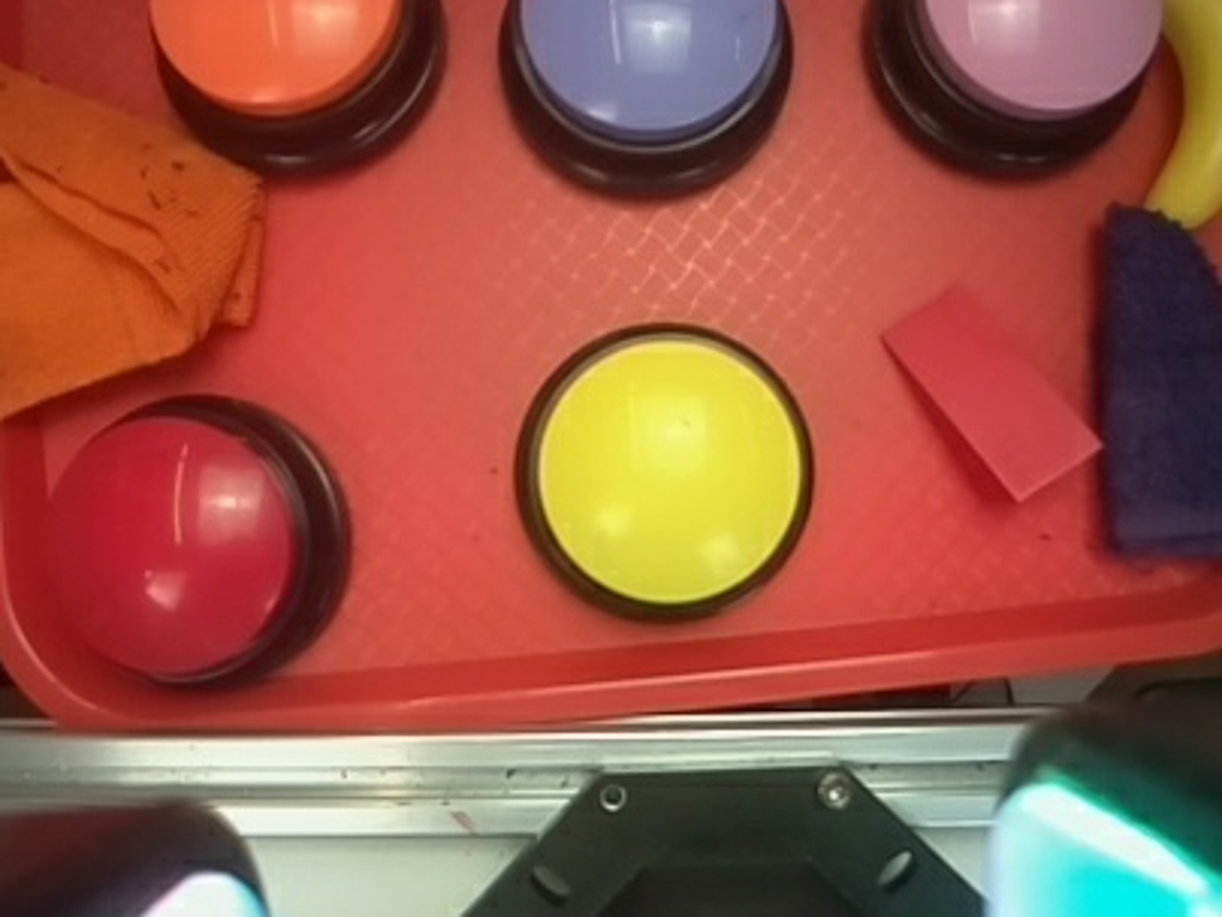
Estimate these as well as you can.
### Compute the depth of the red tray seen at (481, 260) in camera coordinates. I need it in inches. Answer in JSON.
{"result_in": 12.2}

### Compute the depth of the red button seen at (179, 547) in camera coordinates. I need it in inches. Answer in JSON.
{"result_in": 10.9}

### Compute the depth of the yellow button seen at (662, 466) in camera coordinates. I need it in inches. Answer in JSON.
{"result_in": 10.7}

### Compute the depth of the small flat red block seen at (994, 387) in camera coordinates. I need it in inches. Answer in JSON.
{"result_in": 11.5}

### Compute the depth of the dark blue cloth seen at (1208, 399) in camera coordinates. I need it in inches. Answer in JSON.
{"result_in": 11.4}

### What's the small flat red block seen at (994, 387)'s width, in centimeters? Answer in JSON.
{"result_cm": 3.2}

